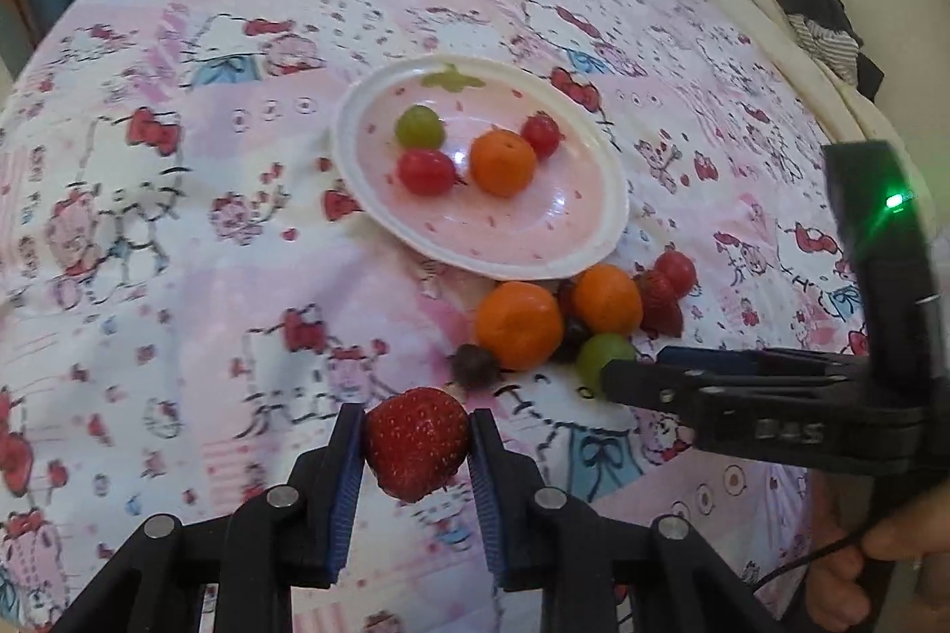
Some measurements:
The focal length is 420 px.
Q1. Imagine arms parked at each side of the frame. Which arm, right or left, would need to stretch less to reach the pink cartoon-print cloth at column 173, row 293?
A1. left

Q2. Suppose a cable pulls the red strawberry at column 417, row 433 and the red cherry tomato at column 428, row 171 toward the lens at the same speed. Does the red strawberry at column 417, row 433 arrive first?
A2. yes

